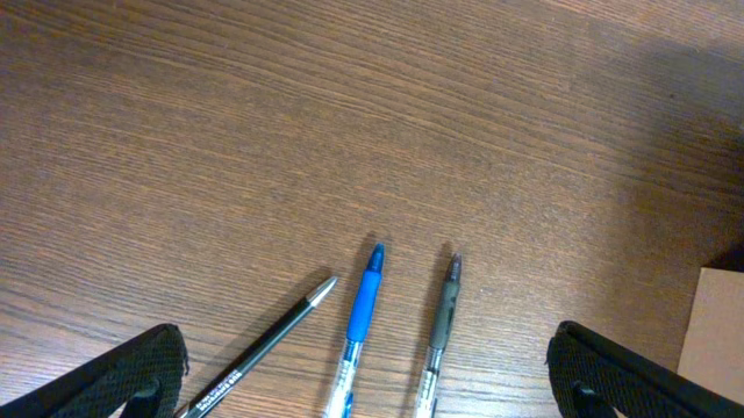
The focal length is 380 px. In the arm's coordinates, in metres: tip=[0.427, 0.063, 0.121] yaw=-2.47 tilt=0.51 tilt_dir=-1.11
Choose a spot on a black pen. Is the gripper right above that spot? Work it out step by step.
Black pen: at (207, 401)
Where the gripper would land: (345, 275)
Error right in the image ≈ -0.076 m
Error up in the image ≈ -0.068 m
Image right, in the arm's axes = (cos(yaw), sin(yaw)) = (cos(-2.47), sin(-2.47)) = (-0.783, -0.622)
Image up, in the arm's axes = (-sin(yaw), cos(yaw)) = (0.622, -0.783)
Move = error right * image right + error up * image up = -0.076 * (-0.783, -0.622) + (-0.068) * (0.622, -0.783) = (0.017, 0.101) m
Target = tip + move = (0.427, 0.063) + (0.017, 0.101) = (0.444, 0.164) m
Distance to move = sqrt(0.017^2 + 0.101^2) = 0.102 m
Lined up (within 0.02 m)? 0.102 >= 0.02, so no
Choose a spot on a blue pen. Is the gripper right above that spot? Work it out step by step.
Blue pen: at (342, 395)
Where the gripper would land: (345, 275)
Error right in the image ≈ -0.002 m
Error up in the image ≈ -0.069 m
Image right, in the arm's axes = (cos(yaw), sin(yaw)) = (cos(-2.47), sin(-2.47)) = (-0.783, -0.622)
Image up, in the arm's axes = (-sin(yaw), cos(yaw)) = (0.622, -0.783)
Move = error right * image right + error up * image up = -0.002 * (-0.783, -0.622) + (-0.069) * (0.622, -0.783) = (-0.041, 0.055) m
Target = tip + move = (0.427, 0.063) + (-0.041, 0.055) = (0.386, 0.118) m
Distance to move = sqrt((-0.041)^2 + 0.055^2) = 0.069 m
Lined up (within 0.02 m)? 0.069 >= 0.02, so no
